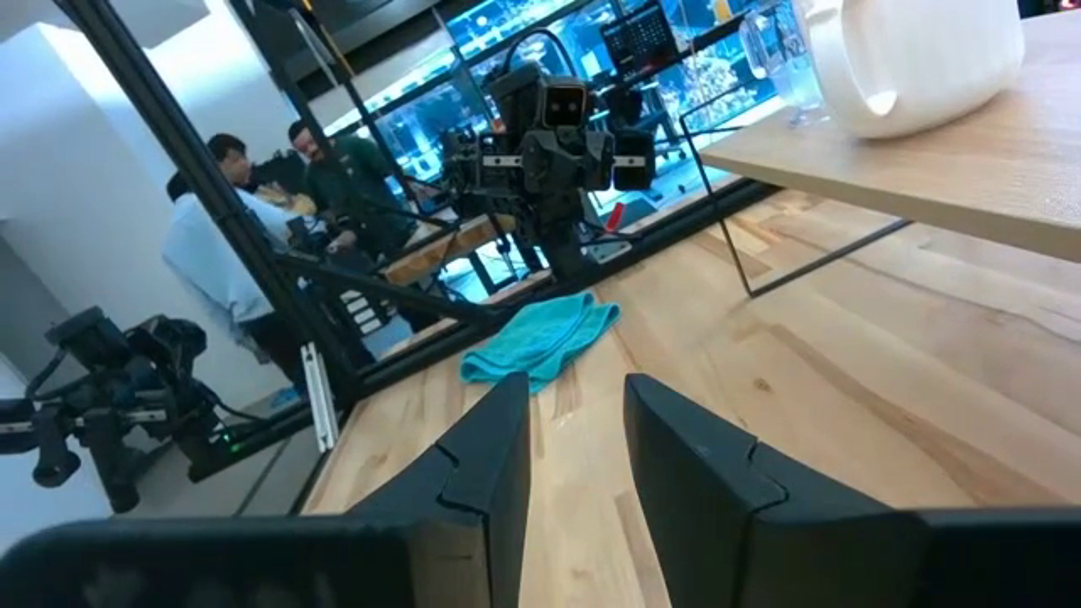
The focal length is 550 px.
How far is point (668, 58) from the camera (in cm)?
401.5
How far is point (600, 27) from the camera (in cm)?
407.1
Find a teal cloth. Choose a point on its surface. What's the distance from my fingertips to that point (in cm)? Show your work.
Where the fingertips would meet: at (590, 396), depth: about 10.9 cm
Teal cloth: at (558, 326), depth: about 63.8 cm
Forward = object depth - fingertip depth = 63.8 - 10.9 = 52.9 cm
Right of the fingertips: about 1.4 cm
Down from the fingertips: about 0.9 cm
Total distance = sqrt(forward^2 + right^2 + down^2) = sqrt(52.9^2 + 1.4^2 + 0.9^2) = 52.9 cm
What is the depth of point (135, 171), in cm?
356.8
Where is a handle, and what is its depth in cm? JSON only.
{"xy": [862, 103], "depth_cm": 24.9}
